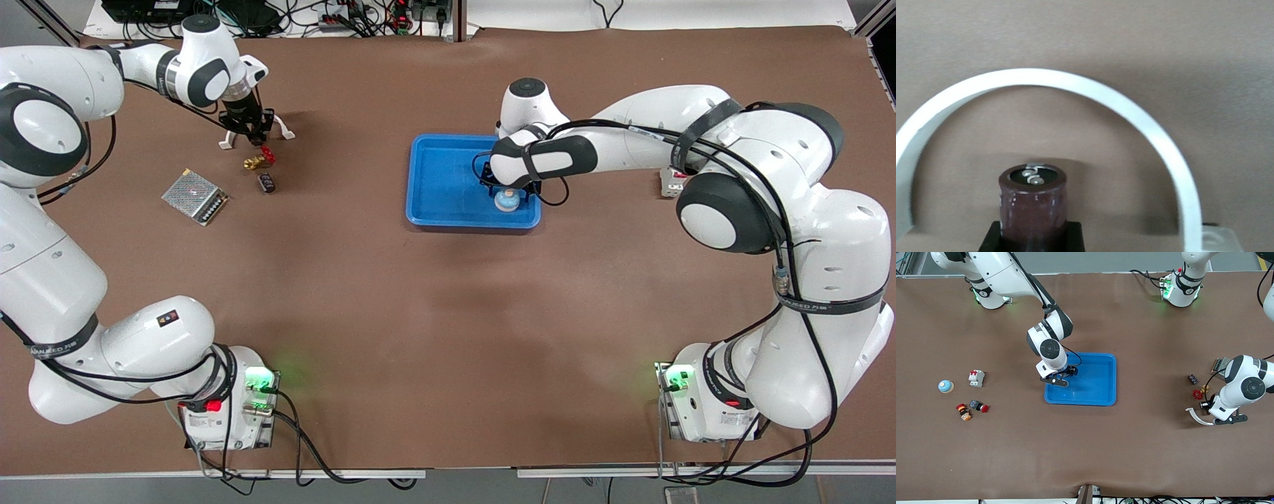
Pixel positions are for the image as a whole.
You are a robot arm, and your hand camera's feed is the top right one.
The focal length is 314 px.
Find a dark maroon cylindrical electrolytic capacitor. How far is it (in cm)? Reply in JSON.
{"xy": [1032, 238], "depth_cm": 12.9}
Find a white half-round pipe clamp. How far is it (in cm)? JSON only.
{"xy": [1036, 77], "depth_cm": 13.7}
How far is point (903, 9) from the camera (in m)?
0.159
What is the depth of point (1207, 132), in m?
0.153
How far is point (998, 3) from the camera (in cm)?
15.3
